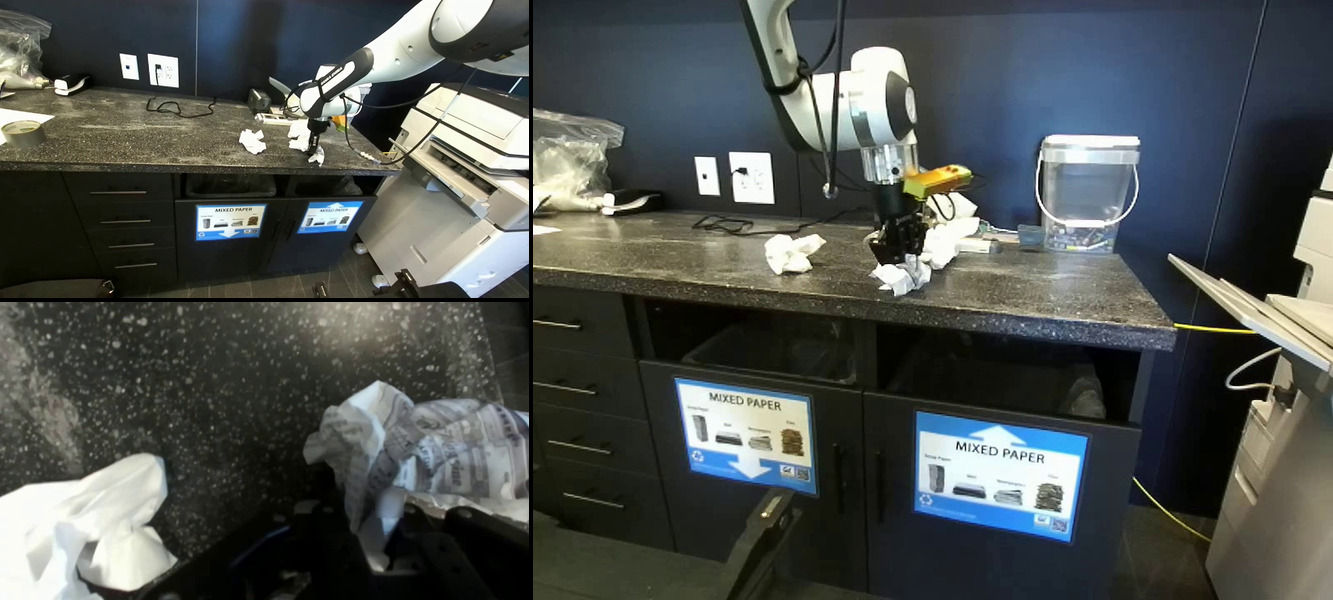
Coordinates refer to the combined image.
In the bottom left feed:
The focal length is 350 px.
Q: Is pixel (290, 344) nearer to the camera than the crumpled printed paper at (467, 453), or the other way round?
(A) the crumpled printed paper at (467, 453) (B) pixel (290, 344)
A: A
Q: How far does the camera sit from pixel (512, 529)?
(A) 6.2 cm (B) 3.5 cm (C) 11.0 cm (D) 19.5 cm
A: C
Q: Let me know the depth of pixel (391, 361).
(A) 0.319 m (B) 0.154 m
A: B
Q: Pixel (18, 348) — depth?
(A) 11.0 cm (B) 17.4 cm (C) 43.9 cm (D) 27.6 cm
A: B
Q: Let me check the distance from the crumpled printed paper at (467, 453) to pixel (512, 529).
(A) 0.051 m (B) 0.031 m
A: B
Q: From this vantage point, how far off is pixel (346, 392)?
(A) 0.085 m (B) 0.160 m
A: B
